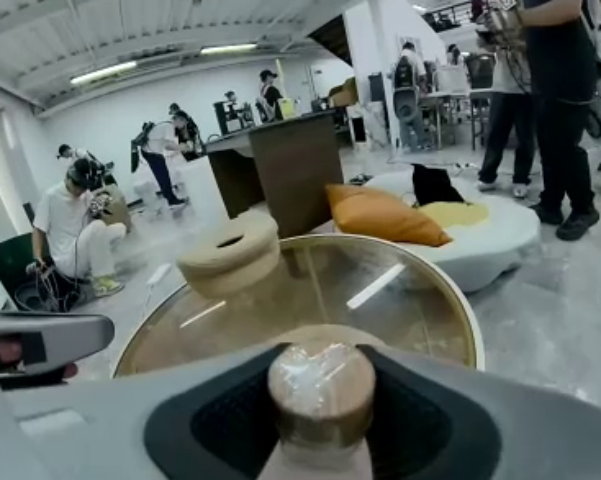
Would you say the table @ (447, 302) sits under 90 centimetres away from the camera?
Yep.

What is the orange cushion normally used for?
It is used for leaning or resting on comfortably.

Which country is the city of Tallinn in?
Tallinn is in Estonia.

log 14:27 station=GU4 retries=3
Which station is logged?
GU4

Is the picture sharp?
No, a bit soft and blurry

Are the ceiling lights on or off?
The ceiling lights are on.

